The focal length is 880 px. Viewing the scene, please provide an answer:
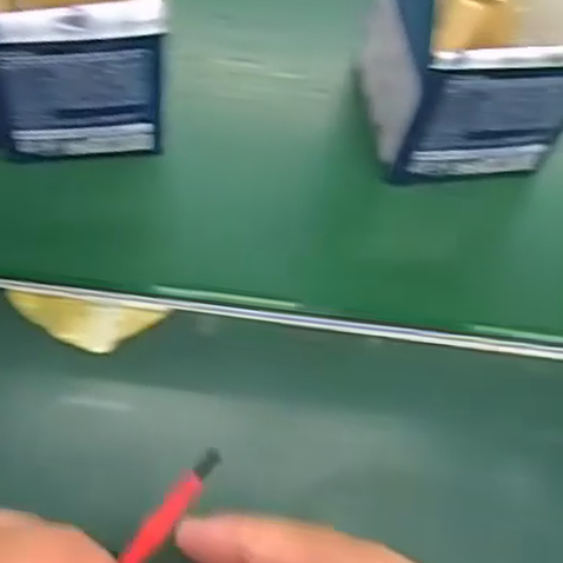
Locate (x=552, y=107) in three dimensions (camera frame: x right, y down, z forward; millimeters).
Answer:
(120, -78, 399)

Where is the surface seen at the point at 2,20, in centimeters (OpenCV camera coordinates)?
(-11.3, -10.5, 33.7)

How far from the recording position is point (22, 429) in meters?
0.393

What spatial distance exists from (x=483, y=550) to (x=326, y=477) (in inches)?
2.57

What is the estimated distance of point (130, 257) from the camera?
1.640 ft

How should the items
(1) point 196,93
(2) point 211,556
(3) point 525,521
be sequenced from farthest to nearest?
(1) point 196,93 → (3) point 525,521 → (2) point 211,556

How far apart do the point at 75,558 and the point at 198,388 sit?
0.422 feet

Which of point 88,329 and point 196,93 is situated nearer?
point 88,329

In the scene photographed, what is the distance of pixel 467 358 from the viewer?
392 mm

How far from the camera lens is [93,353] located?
38.6 centimetres

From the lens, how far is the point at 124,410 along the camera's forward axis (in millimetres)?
388

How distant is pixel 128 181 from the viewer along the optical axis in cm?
48.0

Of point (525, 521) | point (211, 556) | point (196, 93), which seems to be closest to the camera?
point (211, 556)

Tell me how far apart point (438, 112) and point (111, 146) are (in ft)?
0.511

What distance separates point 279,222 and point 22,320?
0.175 meters

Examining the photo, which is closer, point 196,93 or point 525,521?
point 525,521

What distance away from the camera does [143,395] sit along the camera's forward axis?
0.388 meters

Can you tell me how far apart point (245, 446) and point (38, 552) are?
0.138 m

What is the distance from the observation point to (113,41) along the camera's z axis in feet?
1.165

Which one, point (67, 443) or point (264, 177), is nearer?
point (67, 443)

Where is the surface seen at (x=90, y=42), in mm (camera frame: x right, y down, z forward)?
(-80, -100, 353)

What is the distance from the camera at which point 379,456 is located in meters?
0.386

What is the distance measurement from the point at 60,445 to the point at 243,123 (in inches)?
7.95
